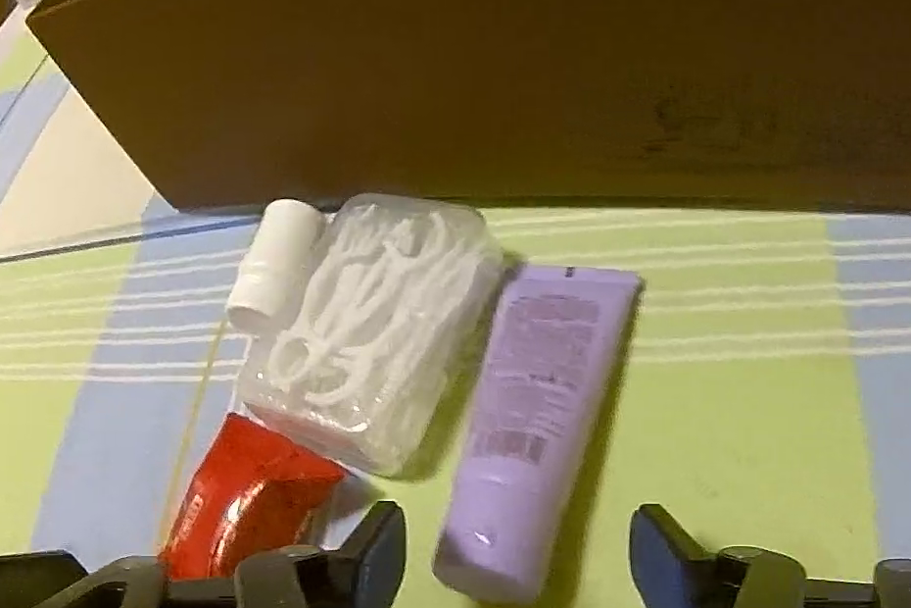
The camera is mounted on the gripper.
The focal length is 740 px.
### Moving the red packet horizontally to reach the purple tube: right or left?
right

### Is the purple tube slimmer than 7 cm?
Yes

